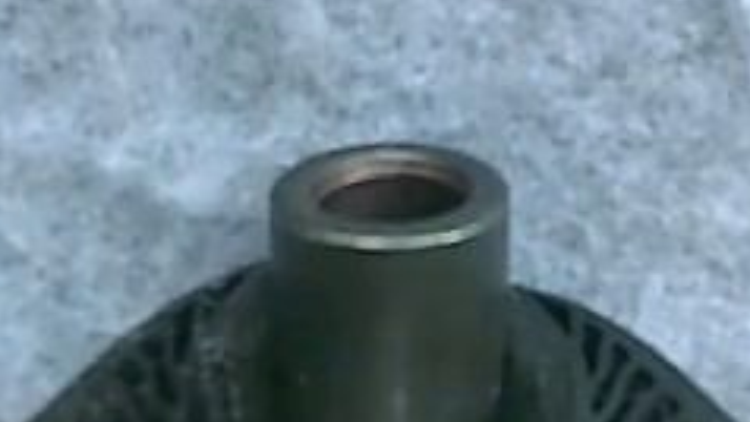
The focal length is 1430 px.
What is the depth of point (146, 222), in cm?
13.1
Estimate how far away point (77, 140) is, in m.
0.131
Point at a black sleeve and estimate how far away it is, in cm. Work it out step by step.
Position in the image: (382, 385)
Edge pixels: (266, 400), (504, 378)
Span in pixels = √((504 - 266)² + (400 - 378)²) = 239 px
Actual span ≈ 1.8 cm
Depth = focal length × actual span / span in pixels = 1430 × 1.8 / 239 = 10.8 cm
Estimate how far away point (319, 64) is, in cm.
13.2
